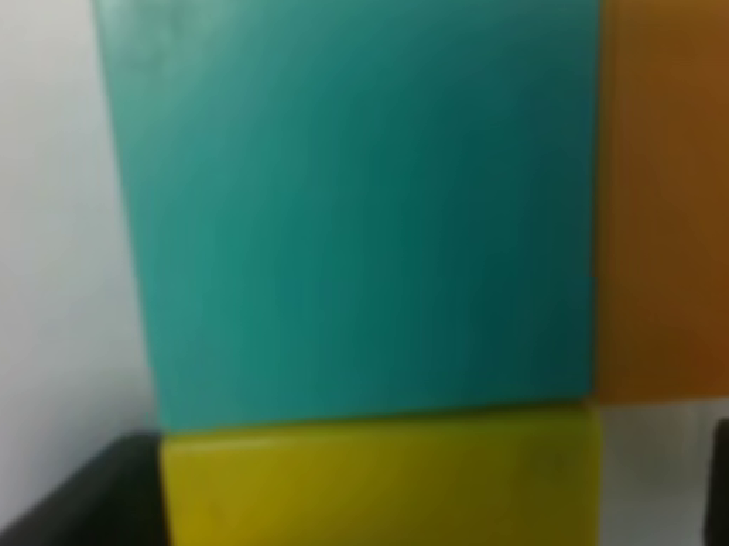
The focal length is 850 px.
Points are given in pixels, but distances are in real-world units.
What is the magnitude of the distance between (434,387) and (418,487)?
13 mm

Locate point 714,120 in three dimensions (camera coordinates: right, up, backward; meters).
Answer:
(0.040, 0.017, -0.097)

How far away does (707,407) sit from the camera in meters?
0.122

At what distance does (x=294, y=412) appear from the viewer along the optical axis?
0.327 ft

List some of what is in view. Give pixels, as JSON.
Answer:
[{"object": "yellow cube", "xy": [384, 500]}]

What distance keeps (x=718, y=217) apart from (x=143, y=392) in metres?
0.076

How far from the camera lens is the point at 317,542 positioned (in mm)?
103

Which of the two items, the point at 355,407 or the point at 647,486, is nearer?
the point at 355,407

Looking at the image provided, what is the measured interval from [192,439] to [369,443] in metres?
0.020

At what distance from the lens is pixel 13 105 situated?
0.103 meters

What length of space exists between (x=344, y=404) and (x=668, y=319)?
0.041 m

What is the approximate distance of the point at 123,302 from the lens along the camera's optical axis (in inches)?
4.35

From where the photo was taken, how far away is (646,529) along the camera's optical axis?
0.126m

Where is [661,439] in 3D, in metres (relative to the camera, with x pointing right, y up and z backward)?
(0.043, -0.024, -0.123)

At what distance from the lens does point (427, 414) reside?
0.332ft

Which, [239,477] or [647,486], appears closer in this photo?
[239,477]

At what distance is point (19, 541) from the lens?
91 millimetres
